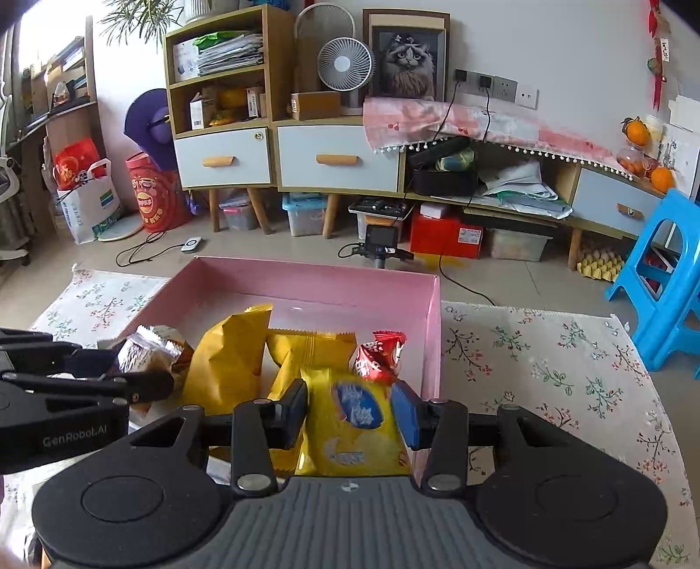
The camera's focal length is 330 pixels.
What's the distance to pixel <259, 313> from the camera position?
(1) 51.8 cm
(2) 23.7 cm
(2) 23.7 cm
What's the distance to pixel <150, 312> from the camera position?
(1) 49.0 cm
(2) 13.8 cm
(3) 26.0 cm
(3) 26.0 cm
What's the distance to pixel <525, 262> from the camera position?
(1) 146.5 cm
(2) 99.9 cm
(2) 99.9 cm
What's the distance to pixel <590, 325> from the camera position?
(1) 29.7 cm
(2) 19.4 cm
(1) 29.7 cm
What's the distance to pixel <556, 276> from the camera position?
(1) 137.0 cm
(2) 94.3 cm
(2) 94.3 cm
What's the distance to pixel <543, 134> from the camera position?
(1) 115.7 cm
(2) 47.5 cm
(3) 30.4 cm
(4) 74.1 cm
(4) 74.1 cm
